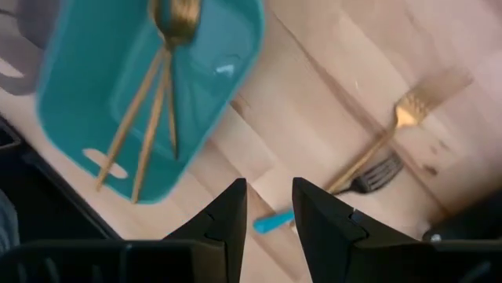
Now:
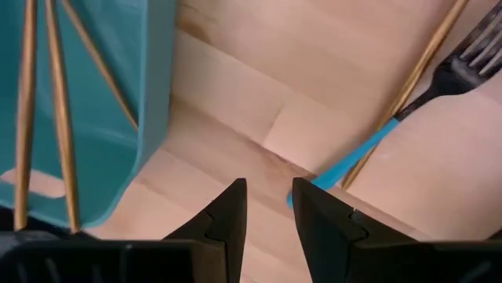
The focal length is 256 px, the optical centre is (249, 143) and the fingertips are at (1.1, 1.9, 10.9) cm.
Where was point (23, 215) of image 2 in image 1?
[100, 185]
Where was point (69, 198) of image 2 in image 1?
[138, 181]
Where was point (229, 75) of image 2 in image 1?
[247, 139]
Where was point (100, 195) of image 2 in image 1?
[154, 185]
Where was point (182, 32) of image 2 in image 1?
[230, 106]
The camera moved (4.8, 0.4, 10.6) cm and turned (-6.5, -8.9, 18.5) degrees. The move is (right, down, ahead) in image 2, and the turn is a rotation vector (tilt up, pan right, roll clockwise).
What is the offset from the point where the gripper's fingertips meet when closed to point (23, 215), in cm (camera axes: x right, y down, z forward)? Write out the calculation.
Match in image 1: (100, 185)
Lens distortion: small
With the camera's turn undone = (100, 185) rotated by (6.5, 8.9, -18.5) degrees = (165, 189)
Parallax in x = 165 - 23 = 142 px
Pixels from centre = 165 - 249 = -84 px
Depth = (focal length · move right - pixels from centre · move ahead) / parallax = (256 · 4.8 - (-84) · 10.6) / 142 = (1228.8 - (-890.4)) / 142 = 2119.2 / 142 = 14.9 cm
Right of the camera ≈ -13.3 cm
Down from the camera ≈ 4.3 cm
From the fingertips = (right, down, depth) - fingertips = (-13.3, 4.3, 14.9) - (1.1, 1.9, 10.9) = (-14.4, 2.4, 4.0) cm
Is that point where the fingertips would close? no
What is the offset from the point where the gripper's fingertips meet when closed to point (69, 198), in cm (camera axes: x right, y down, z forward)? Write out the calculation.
Match in image 1: (138, 181)
Lens distortion: small
With the camera's turn undone = (138, 181) rotated by (6.5, 8.9, -18.5) degrees = (195, 176)
Parallax in x = 195 - 69 = 126 px
Pixels from centre = 195 - 249 = -54 px
Depth = (focal length · move right - pixels from centre · move ahead) / parallax = (256 · 4.8 - (-54) · 10.6) / 126 = (1228.8 - (-572.4)) / 126 = 1801.2 / 126 = 14.3 cm
Right of the camera = (x - centre x) · depth / focal length = (69 - 249) · 14.3 / 256 = -10.1 cm
Down from the camera = (y - centre y) · depth / focal length = (198 - 143) · 14.3 / 256 = 3.1 cm
From the fingertips = (right, down, depth) - fingertips = (-10.1, 3.1, 14.3) - (1.1, 1.9, 10.9) = (-11.2, 1.2, 3.4) cm
Is that point where the fingertips would close? no
